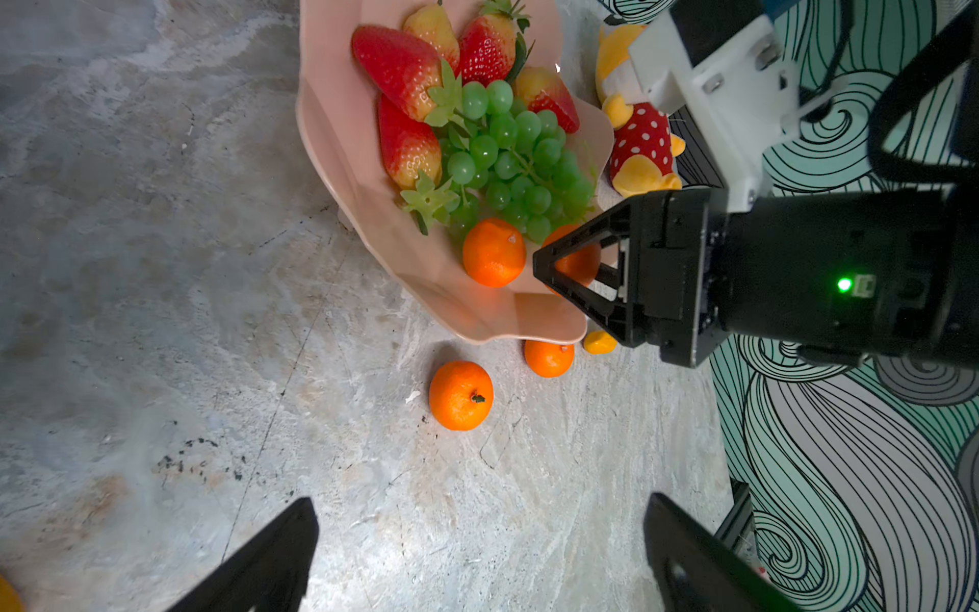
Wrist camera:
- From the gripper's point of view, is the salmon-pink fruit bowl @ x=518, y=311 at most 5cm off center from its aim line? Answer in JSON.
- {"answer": true}
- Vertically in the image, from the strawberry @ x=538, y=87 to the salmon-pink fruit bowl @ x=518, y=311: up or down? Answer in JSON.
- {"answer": "down"}
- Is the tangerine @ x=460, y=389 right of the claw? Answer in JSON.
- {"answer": false}
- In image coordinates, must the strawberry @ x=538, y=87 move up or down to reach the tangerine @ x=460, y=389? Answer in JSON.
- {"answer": "down"}
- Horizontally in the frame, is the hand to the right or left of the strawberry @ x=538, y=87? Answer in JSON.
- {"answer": "left"}
